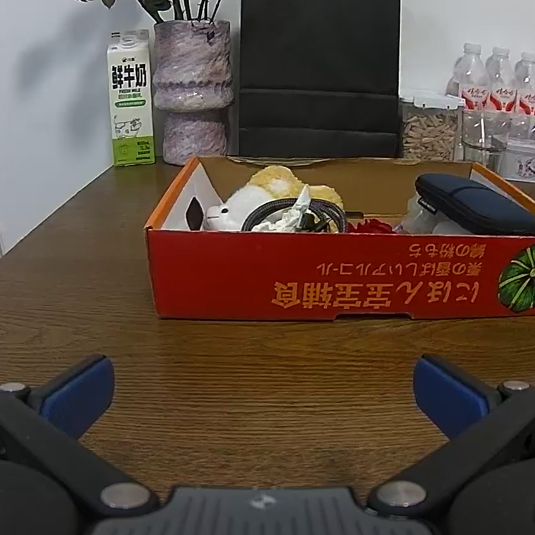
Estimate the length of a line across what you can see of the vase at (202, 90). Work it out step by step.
Physical span ~ 12.9 cm
Edges: (153, 93), (232, 89)
Span in the image = sqrt((232 - 153)**2 + (93 - 89)**2) = 79 px
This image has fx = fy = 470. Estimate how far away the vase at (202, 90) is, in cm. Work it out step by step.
Distance from the camera = focal length * physical span / span in the image = 470 * 12.9 / 79 = 76.7 cm
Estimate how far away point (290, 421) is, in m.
0.251
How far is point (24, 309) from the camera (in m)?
0.352
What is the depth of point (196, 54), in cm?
68.9
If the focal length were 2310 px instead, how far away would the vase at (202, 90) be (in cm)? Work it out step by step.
Distance from the camera = focal length * physical span / span in the image = 2310 * 12.9 / 79 = 377.2 cm
